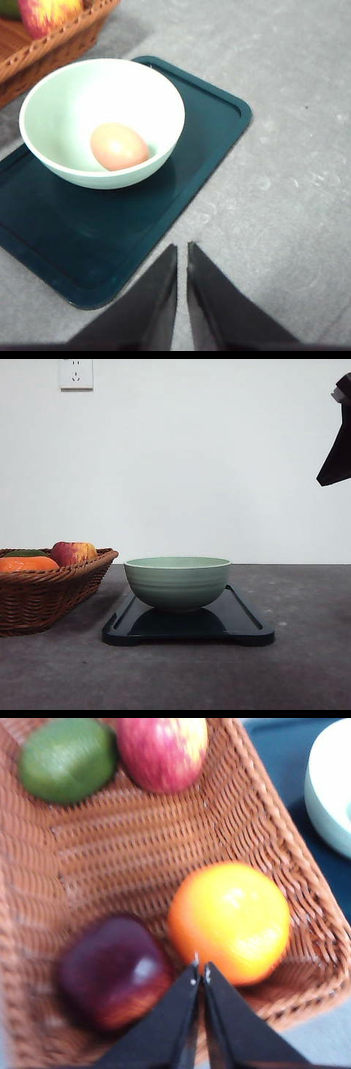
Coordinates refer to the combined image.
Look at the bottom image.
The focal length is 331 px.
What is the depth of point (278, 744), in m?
0.35
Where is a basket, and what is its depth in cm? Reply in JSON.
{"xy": [137, 863], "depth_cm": 26.5}
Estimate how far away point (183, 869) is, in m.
0.27
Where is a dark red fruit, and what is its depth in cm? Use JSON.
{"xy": [112, 970], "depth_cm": 17.2}
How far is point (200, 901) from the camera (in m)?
0.20
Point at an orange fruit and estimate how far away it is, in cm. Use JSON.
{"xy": [228, 921], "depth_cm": 19.0}
